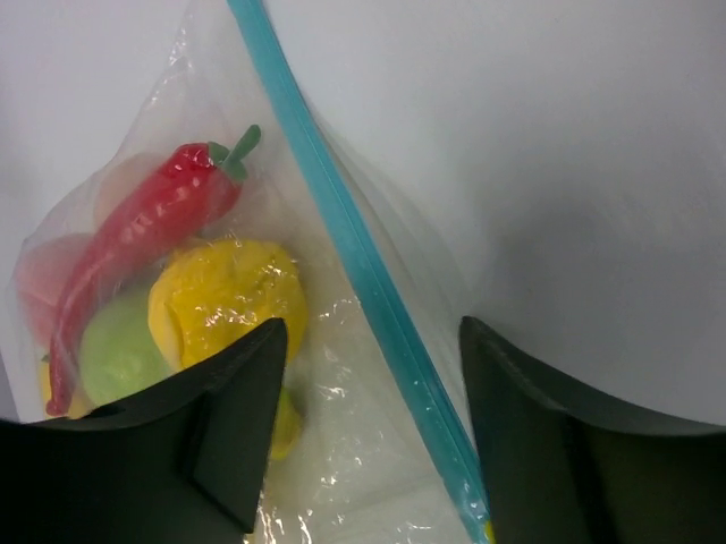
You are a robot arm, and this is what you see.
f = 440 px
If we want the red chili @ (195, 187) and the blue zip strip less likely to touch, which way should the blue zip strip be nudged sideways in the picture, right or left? Right
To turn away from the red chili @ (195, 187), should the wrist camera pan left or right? Right
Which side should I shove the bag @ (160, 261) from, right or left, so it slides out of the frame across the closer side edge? Right
